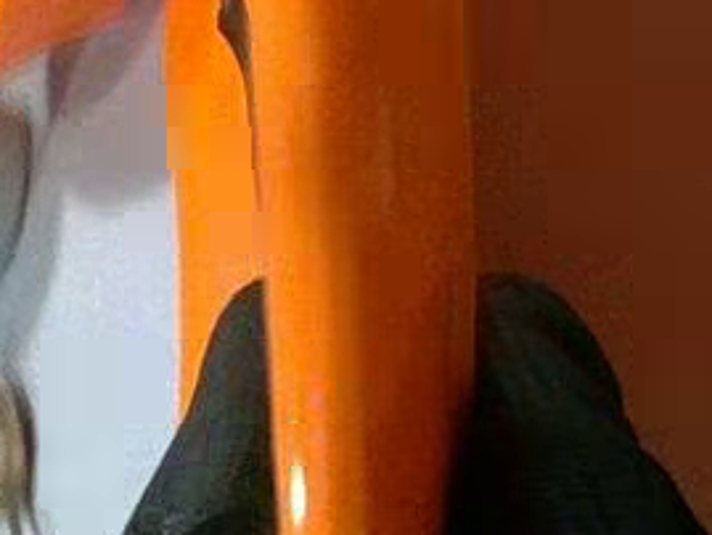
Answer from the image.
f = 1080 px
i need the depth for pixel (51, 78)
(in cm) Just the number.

35.2

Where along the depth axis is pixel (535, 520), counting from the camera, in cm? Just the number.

6.5

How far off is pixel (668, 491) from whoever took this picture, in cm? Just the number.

6.9

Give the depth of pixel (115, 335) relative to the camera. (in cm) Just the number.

28.6

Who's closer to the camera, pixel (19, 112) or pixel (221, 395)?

pixel (221, 395)

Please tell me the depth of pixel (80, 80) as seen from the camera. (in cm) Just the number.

33.2

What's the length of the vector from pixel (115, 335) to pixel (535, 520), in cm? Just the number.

23.3

